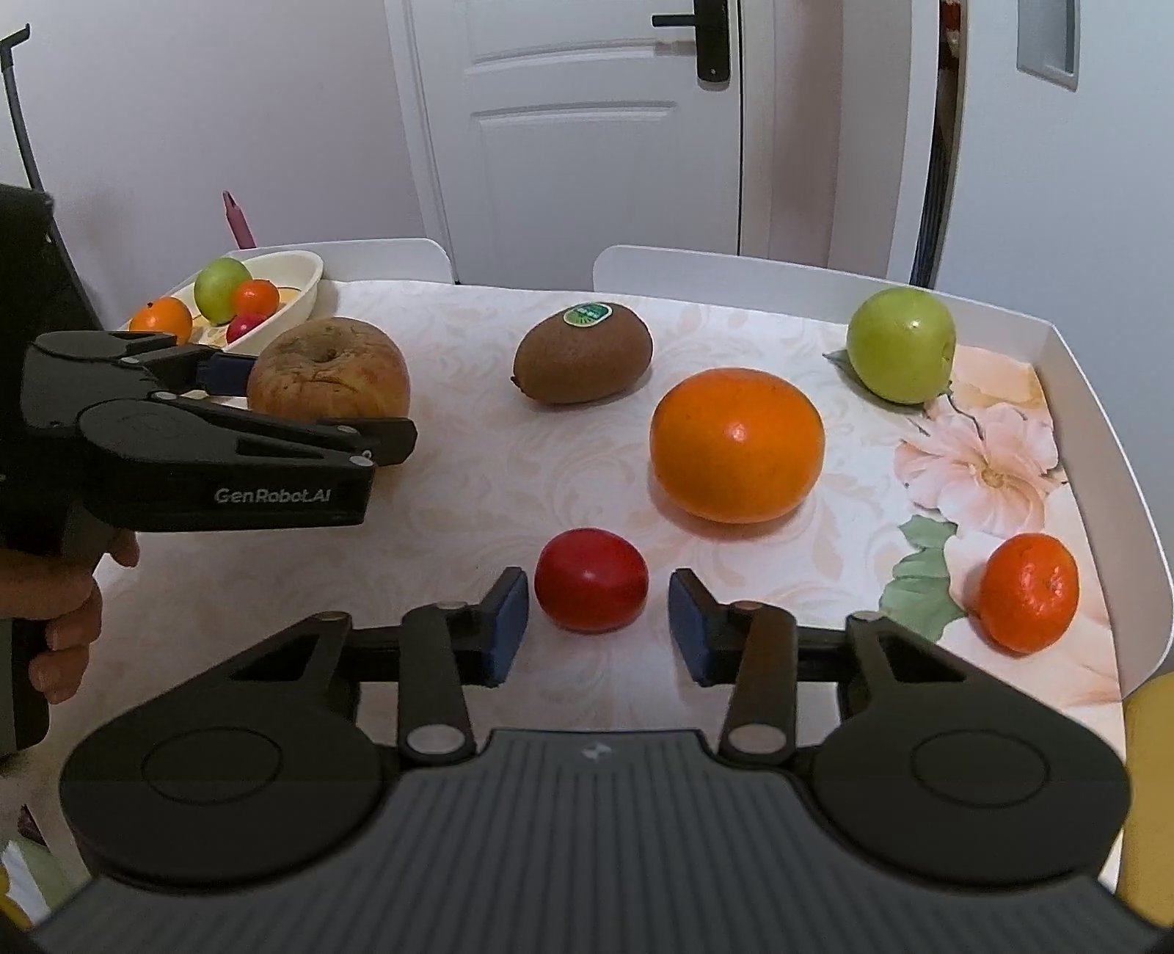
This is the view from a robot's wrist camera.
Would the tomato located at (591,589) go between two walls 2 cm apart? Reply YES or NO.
NO

